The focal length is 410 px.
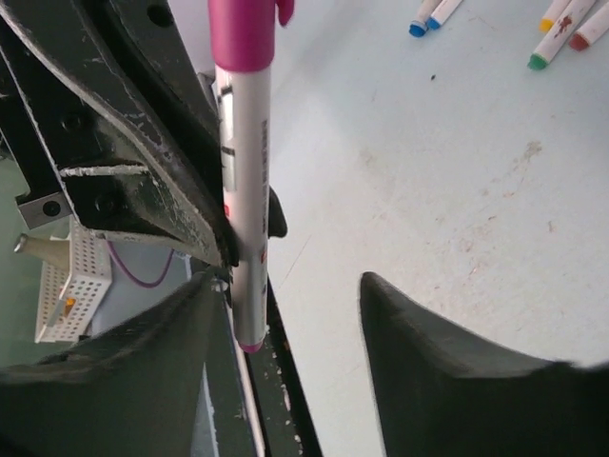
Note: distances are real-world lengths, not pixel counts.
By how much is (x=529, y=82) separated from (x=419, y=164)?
3.77 inches

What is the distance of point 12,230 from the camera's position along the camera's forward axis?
132.8 centimetres

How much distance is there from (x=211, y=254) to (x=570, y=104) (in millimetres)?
273

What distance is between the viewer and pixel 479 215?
0.297 meters

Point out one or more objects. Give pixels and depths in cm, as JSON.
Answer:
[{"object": "pen barrel", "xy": [246, 190], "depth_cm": 8.8}, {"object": "magenta cap", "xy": [242, 33], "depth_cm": 6.7}]

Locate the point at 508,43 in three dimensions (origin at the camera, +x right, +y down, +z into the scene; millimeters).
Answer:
(154, -140, 315)

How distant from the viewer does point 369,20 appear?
0.442 meters

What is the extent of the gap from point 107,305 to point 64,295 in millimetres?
82

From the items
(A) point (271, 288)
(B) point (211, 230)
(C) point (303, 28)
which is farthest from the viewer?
(C) point (303, 28)

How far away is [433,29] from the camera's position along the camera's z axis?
37.1 cm

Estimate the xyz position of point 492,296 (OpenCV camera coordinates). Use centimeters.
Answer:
(12.4, 4.5, 27.5)

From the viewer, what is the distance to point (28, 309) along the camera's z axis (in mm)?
1461

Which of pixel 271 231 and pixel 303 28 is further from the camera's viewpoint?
pixel 303 28

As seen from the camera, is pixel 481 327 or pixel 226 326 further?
pixel 226 326

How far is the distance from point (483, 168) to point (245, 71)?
0.272 metres

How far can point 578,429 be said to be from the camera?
0.036 meters

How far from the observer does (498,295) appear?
27.3 centimetres

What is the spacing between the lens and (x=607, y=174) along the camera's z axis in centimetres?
24.6
